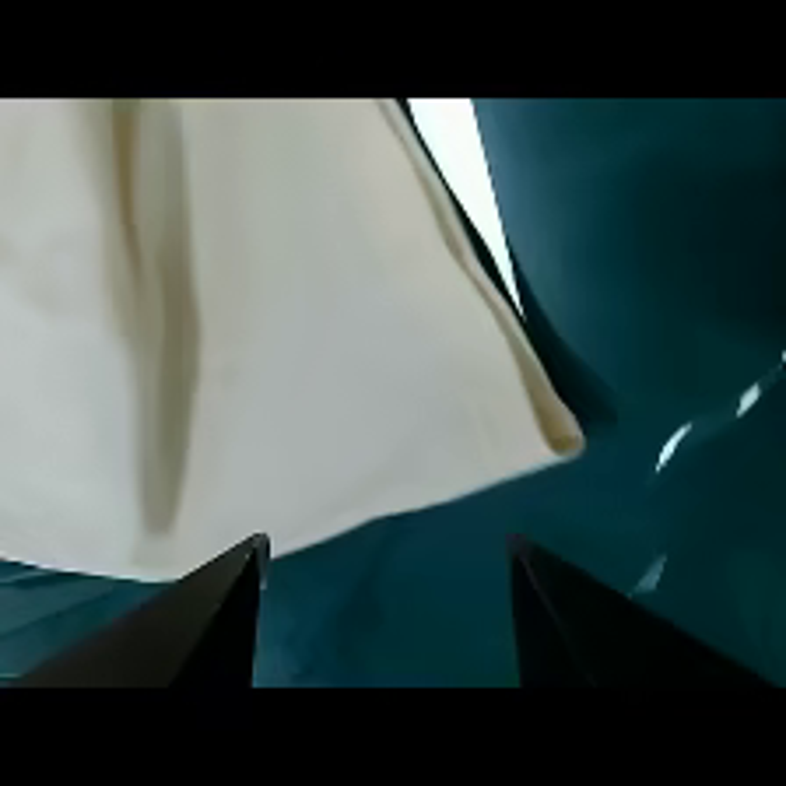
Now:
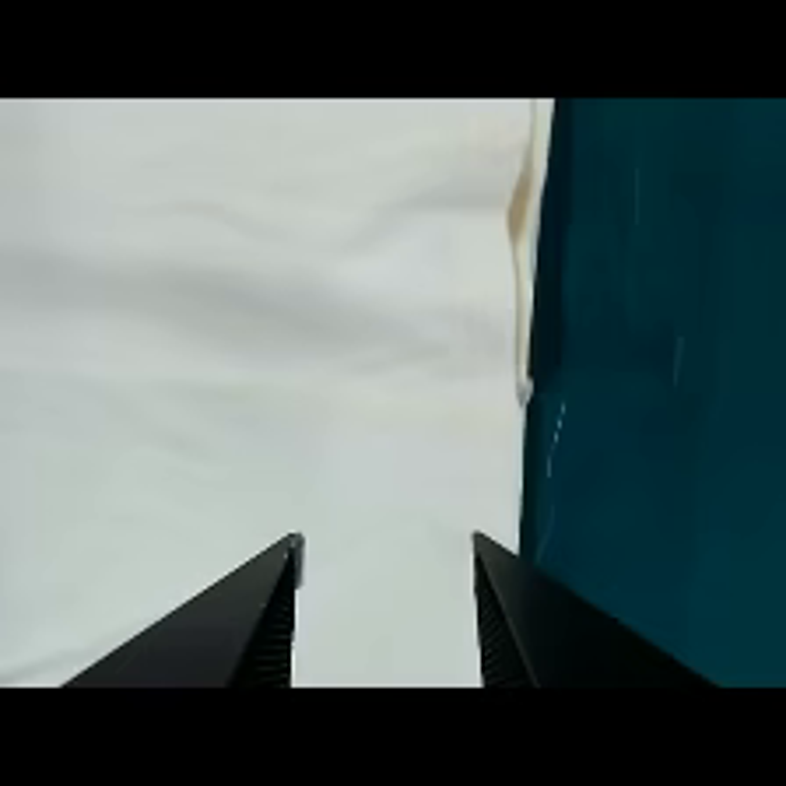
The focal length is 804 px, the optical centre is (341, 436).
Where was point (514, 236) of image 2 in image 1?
out of view
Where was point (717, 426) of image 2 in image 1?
out of view
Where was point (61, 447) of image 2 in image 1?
out of view
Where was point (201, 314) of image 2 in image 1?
out of view
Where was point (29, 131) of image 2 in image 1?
out of view
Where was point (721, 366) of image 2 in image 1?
out of view
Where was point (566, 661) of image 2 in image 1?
on the gripper
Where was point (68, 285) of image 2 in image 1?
out of view
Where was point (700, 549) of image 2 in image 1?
out of view
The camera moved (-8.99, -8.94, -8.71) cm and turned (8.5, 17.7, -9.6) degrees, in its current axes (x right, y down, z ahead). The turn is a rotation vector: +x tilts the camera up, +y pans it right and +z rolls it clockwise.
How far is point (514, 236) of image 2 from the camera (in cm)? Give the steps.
Same point in image 1: out of view, so can't triangulate
Depth by eye ≈ 27.4 cm
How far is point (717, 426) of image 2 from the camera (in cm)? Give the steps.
Same point in image 1: out of view, so can't triangulate
Depth by eye ≈ 27.6 cm
